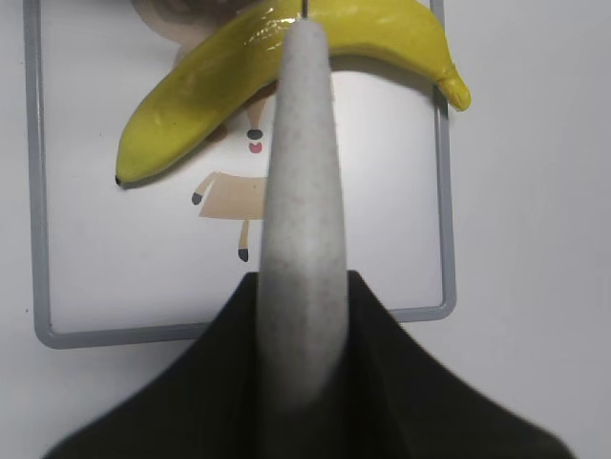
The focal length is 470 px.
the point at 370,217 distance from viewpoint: 26cm
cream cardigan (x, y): cream cardigan not found
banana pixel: 210,82
